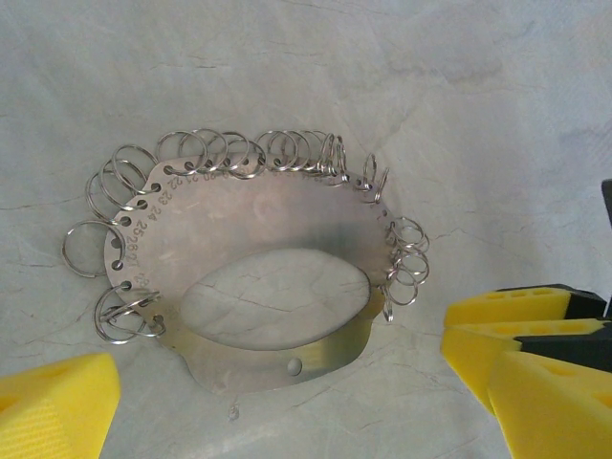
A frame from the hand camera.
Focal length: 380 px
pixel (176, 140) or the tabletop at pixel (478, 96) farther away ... the tabletop at pixel (478, 96)
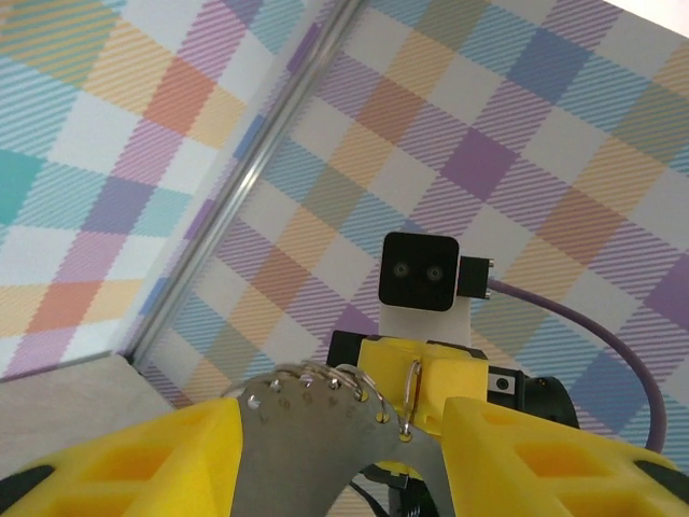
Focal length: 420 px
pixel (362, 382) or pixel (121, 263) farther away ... pixel (121, 263)
